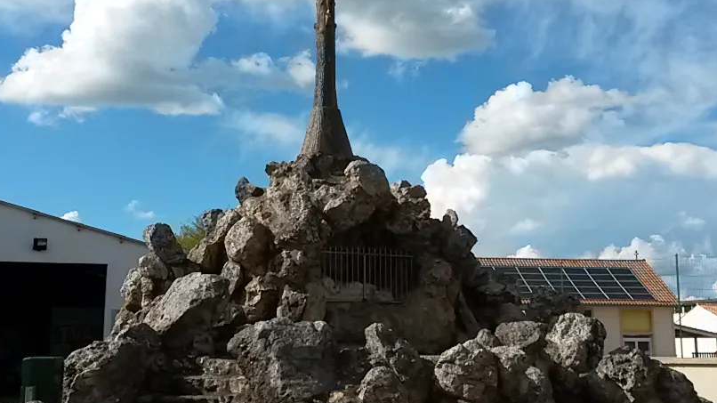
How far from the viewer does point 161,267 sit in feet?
48.3

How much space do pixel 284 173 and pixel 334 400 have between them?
18.4ft

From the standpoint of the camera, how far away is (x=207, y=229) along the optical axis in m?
15.8

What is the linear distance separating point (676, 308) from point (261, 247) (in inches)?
1172

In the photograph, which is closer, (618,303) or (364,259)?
(364,259)

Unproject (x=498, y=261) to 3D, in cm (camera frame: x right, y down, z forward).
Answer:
(598, 254, 3662)

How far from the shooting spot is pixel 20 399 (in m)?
24.4

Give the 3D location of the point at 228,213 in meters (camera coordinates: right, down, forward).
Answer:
(-2.31, 0.22, 15.28)

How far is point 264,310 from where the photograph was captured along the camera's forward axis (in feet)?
44.3

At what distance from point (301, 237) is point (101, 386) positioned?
3913 millimetres

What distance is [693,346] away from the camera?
4206 centimetres

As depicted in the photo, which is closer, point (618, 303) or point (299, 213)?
point (299, 213)

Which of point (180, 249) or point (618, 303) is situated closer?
point (180, 249)

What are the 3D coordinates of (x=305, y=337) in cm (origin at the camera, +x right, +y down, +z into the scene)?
(-71, 184, 1159)

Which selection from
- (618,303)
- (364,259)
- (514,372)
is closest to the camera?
(514,372)

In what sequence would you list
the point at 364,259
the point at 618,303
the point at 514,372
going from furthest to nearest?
the point at 618,303
the point at 364,259
the point at 514,372

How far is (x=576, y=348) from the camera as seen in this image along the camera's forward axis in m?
12.9

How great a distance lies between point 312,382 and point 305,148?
19.9 ft

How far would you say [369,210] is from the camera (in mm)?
14265

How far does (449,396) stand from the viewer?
446 inches

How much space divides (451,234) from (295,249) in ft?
11.4

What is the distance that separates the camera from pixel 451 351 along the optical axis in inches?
449

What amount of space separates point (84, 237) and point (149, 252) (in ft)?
36.5
